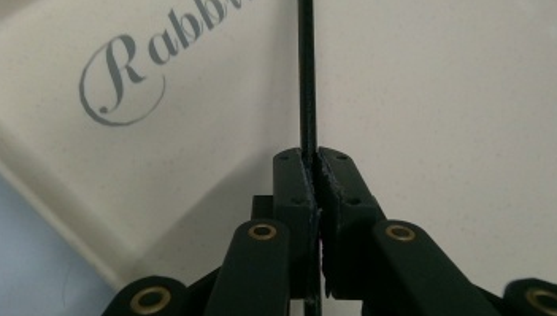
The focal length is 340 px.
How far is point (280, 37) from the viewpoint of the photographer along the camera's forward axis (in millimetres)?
142

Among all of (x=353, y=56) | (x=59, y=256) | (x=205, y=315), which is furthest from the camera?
(x=353, y=56)

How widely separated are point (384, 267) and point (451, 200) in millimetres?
82

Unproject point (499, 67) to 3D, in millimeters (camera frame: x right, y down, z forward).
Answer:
(103, -42, 159)

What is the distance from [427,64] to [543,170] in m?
0.066

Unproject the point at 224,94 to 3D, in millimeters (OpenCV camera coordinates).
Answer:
(-20, -24, 129)

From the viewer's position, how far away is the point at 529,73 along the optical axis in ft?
0.529

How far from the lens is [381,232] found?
7.0 cm

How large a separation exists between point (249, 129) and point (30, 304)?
85mm

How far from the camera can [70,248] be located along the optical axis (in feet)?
0.341

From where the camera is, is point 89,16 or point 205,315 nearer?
point 205,315

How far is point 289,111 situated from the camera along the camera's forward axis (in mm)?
131

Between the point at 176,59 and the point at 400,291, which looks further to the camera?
the point at 176,59

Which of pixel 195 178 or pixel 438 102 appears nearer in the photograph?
pixel 195 178

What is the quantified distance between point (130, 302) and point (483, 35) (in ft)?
0.602

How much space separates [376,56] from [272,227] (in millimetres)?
106

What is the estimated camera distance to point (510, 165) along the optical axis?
14.2 centimetres

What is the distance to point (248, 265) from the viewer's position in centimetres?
6.1

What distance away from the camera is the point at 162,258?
107mm

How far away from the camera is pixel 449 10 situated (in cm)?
16.6

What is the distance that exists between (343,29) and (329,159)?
80 mm

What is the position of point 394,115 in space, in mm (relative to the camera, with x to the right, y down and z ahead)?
(47, -17, 140)

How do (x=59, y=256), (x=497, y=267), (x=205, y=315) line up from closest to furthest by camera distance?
1. (x=205, y=315)
2. (x=59, y=256)
3. (x=497, y=267)
